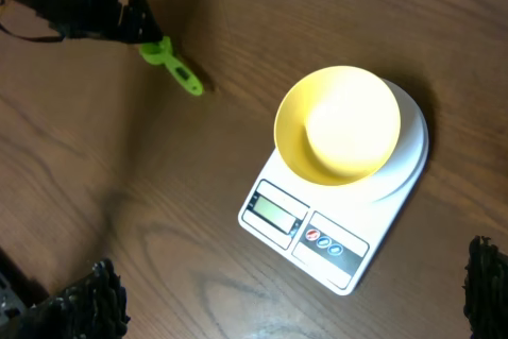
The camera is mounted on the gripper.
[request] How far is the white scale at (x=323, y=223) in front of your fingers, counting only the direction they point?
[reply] 23.4 cm
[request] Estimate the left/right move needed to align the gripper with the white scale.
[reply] 4.1 cm to the right
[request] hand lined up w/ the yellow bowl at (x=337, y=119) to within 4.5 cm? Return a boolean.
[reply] False
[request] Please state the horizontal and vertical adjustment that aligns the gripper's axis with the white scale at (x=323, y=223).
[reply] 4.1 cm to the right, 14.0 cm down
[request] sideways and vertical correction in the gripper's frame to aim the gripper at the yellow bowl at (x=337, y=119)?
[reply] 5.5 cm to the right, 4.0 cm down
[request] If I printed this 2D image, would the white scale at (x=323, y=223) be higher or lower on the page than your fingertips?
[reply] Higher
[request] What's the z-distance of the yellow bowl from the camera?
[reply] 36.6 cm
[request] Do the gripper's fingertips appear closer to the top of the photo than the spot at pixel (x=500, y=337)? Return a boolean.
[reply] True
